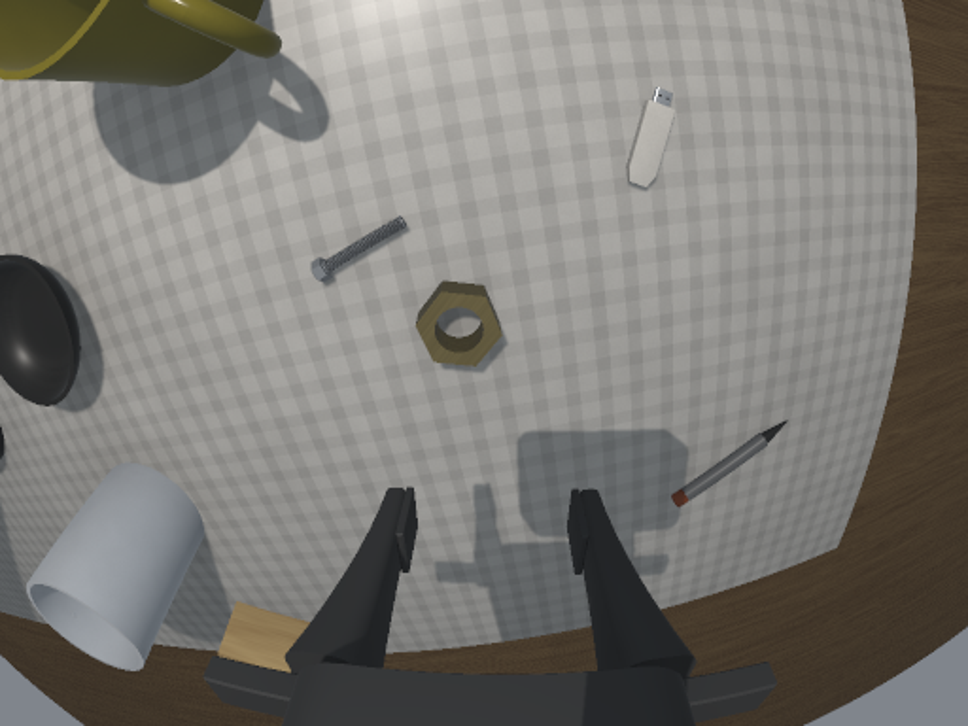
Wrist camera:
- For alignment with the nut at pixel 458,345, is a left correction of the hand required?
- Yes.
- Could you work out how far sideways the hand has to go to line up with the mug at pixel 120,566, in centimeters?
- Centering the tool tip on the mug at pixel 120,566 calls for a sideways translation of 19.5 centimeters left.
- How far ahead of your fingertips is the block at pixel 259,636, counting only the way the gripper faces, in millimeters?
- Along the gripper's pointing direction, the block at pixel 259,636 lies ahead of the fingertips by 87 millimeters.
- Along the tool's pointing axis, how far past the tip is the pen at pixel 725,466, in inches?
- The pen at pixel 725,466 lies ahead of the gripper tips, along the gripper axis, by 4.7 inches.
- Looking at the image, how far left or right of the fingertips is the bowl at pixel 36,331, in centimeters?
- To line the gripper up with the bowl at pixel 36,331, it needs to move 27.2 centimeters left.
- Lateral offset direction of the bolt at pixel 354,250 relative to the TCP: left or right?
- With the gripper as reference, the bolt at pixel 354,250 sits to the left.
